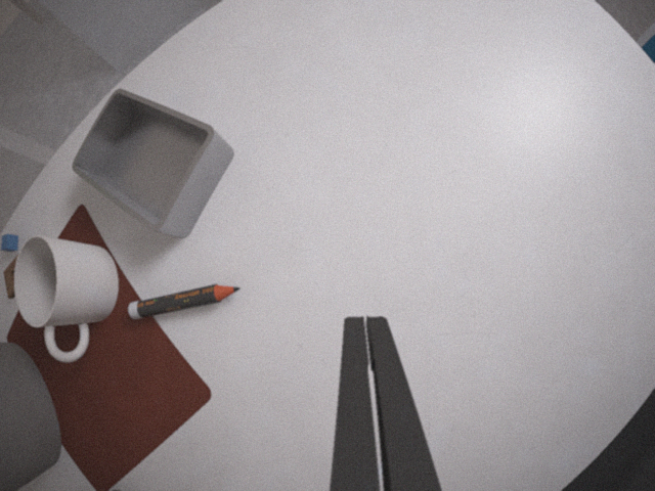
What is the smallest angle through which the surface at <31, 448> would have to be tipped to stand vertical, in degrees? 6°
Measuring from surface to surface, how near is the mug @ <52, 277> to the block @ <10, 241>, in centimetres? 14.4 cm
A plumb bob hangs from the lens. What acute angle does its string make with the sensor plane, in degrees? 81°
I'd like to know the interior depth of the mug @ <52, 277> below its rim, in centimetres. 7.6 cm
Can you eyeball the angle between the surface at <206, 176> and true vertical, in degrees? 0°
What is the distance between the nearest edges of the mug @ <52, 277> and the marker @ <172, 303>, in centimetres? 2.8 cm
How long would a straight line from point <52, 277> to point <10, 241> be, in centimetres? 15.1 cm
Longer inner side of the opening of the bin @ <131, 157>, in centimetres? 14.3 cm
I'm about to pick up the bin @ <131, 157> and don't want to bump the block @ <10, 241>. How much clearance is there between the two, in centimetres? 18.9 cm
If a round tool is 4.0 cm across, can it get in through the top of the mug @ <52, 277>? Yep
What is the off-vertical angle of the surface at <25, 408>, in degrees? 6°
